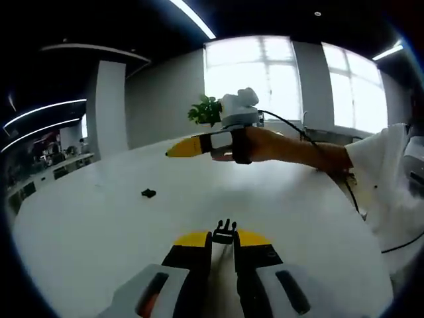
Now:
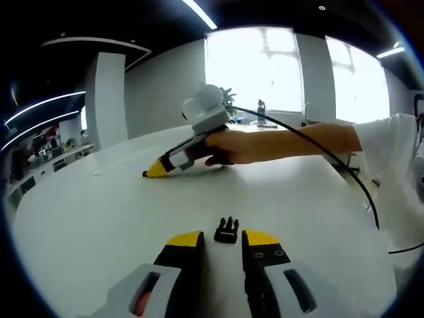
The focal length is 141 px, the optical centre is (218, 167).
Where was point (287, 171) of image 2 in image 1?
[284, 179]
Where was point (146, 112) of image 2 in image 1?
[147, 122]
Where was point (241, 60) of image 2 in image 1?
[240, 70]
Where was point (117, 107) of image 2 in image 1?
[118, 116]
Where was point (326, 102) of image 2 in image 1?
[324, 109]
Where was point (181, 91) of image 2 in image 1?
[181, 102]
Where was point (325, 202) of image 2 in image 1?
[320, 208]
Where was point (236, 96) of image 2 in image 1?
hidden
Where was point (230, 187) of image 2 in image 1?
[228, 196]
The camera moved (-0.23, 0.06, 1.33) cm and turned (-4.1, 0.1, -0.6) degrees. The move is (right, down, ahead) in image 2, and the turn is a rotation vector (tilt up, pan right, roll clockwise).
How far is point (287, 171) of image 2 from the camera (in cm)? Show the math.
In image 1: (284, 179)
Lens distortion: too large to triangulate
Depth by eye ≈ 24.9 cm
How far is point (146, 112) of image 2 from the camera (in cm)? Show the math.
In image 1: (147, 122)
Lens distortion: too large to triangulate
Depth by eye ≈ 270.0 cm
